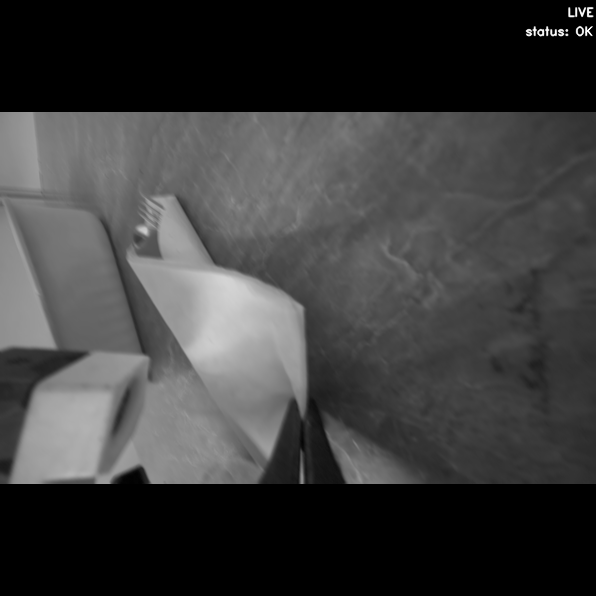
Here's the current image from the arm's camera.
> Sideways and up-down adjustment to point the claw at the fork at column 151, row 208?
Left 11.3cm, then up 6.8cm.
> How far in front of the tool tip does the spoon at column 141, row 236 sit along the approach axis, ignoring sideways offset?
9.6cm.
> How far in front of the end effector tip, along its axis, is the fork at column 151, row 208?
10.9cm.
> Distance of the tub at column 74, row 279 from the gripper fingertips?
26.4cm.
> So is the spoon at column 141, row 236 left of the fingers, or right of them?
Left.
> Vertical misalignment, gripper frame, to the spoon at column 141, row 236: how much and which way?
Up 5.1cm.
